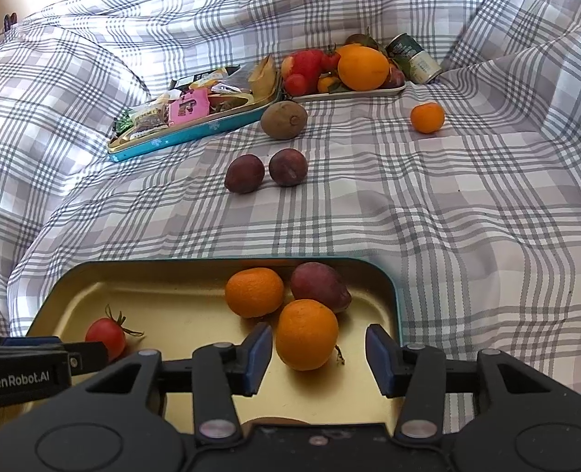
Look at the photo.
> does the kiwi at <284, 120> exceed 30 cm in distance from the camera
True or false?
True
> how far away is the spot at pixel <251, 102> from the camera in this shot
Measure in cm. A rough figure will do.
46 cm
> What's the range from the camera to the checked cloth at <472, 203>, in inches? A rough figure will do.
10 in
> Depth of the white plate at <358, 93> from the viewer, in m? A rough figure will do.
0.46 m
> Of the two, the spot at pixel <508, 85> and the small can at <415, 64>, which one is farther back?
The small can at <415, 64>
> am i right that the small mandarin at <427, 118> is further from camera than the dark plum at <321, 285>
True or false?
True
